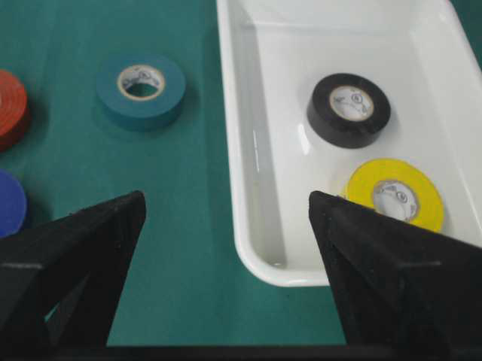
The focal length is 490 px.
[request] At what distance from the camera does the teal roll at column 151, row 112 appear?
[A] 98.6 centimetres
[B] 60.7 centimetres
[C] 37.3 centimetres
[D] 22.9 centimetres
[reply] [C] 37.3 centimetres
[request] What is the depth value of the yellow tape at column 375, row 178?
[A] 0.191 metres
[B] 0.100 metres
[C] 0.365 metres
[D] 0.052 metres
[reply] [C] 0.365 metres
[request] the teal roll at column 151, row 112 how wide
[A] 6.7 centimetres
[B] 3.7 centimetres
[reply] [A] 6.7 centimetres
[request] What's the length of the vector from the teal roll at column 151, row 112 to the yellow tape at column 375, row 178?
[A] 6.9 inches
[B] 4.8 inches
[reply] [A] 6.9 inches
